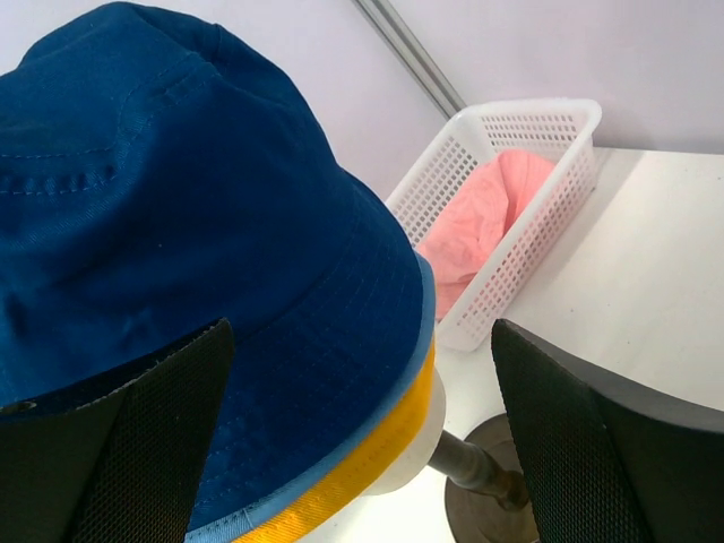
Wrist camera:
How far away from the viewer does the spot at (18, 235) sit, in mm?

122 millimeters

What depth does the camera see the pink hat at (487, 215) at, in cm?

55.2 centimeters

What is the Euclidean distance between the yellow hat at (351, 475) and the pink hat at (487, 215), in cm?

44.2 centimeters

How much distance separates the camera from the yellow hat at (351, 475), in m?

0.166 meters

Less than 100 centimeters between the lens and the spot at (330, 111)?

yep

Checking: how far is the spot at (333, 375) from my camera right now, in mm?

164 millimeters

